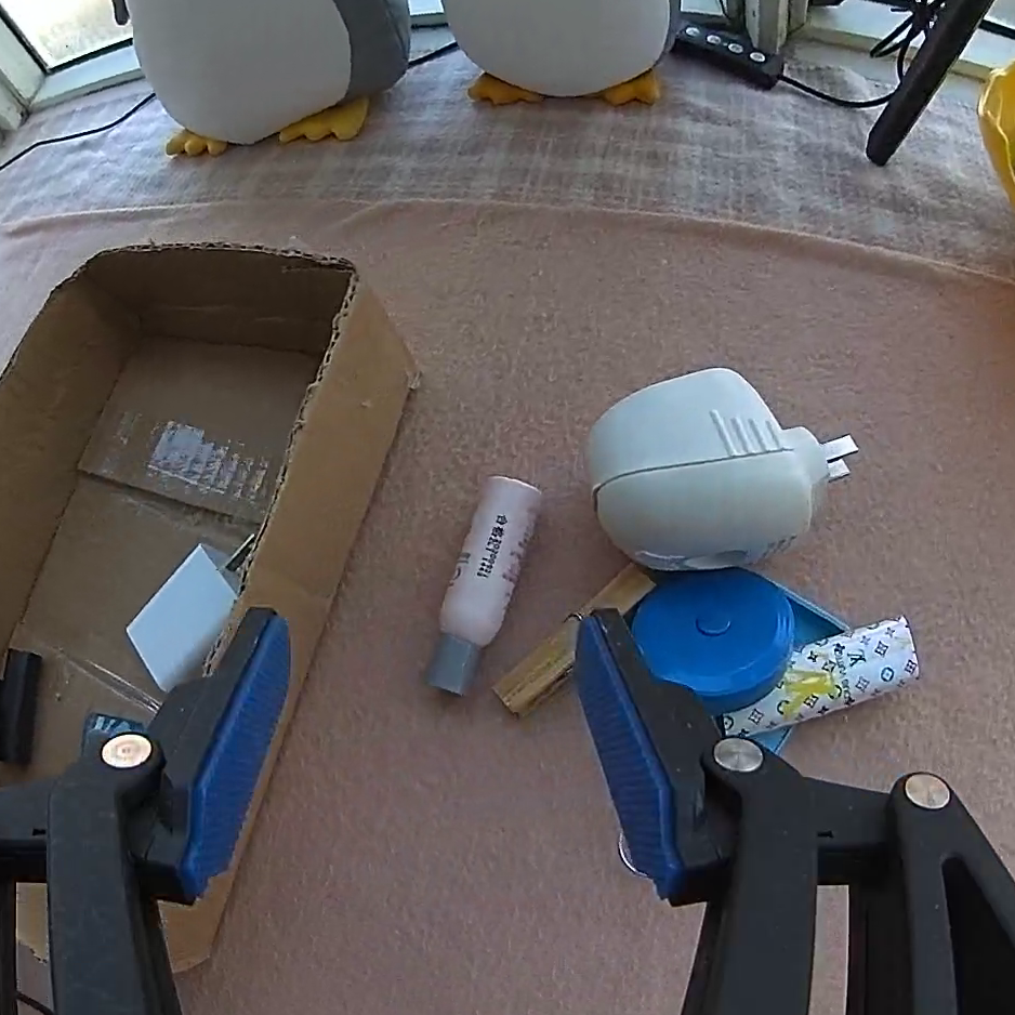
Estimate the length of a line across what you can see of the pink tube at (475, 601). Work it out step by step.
Physical span ≈ 7.2 cm
Endpoints: (444, 692), (518, 480)
Span in pixels = √((518 − 444)² + (692 − 480)²) = 225 px
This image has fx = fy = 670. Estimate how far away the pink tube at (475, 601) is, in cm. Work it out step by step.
Distance from the camera = focal length × physical span / span in pixels = 670 × 7.2 / 225 = 21.4 cm
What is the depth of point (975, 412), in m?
0.195
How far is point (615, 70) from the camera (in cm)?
29.3
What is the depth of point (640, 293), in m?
0.257
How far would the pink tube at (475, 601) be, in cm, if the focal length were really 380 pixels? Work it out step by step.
Distance from the camera = focal length × physical span / span in pixels = 380 × 7.2 / 225 = 12.2 cm
